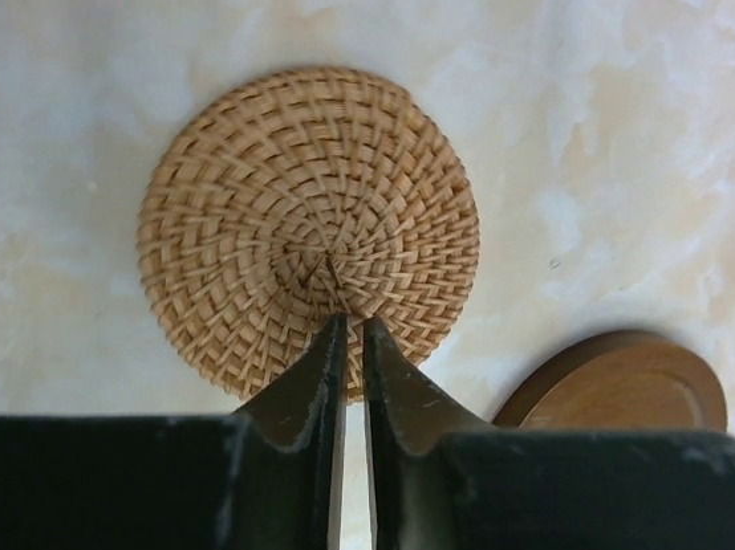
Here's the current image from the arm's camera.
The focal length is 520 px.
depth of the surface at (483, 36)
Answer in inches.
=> Roughly 5.8 inches from the viewpoint.
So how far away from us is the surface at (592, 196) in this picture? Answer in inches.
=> About 6.9 inches.
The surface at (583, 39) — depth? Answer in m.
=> I'd estimate 0.158 metres.
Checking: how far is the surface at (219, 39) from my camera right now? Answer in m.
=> That's 0.127 metres.
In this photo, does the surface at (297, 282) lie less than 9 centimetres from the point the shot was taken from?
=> no
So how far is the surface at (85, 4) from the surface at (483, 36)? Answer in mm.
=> Looks like 104 millimetres.
